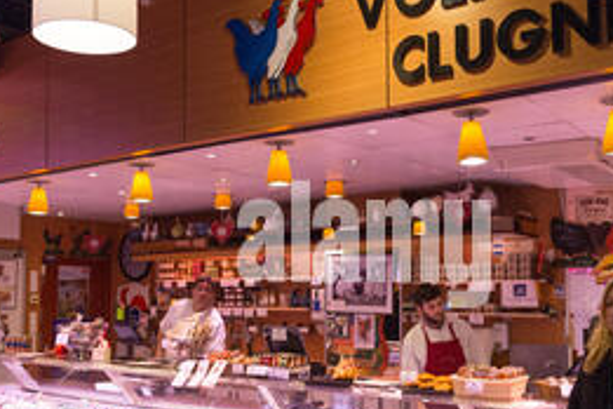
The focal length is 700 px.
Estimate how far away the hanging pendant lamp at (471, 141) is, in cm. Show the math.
Edge pixels: (473, 109), (473, 167)
Real span: about 31.4 cm
Span in pixels = 167 - 109 = 58 px
Depth = focal length * real span / span in pixels = 700 * 31.4 / 58 = 379.0 cm
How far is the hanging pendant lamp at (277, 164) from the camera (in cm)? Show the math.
Edge pixels: (279, 141), (279, 187)
Real span: about 30.1 cm
Span in pixels = 187 - 141 = 46 px
Depth = focal length * real span / span in pixels = 700 * 30.1 / 46 = 458.0 cm
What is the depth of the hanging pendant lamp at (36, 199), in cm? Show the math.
Edge pixels: (38, 182), (37, 216)
Real span: about 29.4 cm
Span in pixels = sqrt((38 - 37)^2 + (216 - 182)^2) = 34 px
Depth = focal length * real span / span in pixels = 700 * 29.4 / 34 = 605.3 cm
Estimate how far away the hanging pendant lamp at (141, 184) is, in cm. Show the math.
Edge pixels: (141, 163), (141, 204)
Real span: about 30.6 cm
Span in pixels = 204 - 163 = 41 px
Depth = focal length * real span / span in pixels = 700 * 30.6 / 41 = 522.4 cm
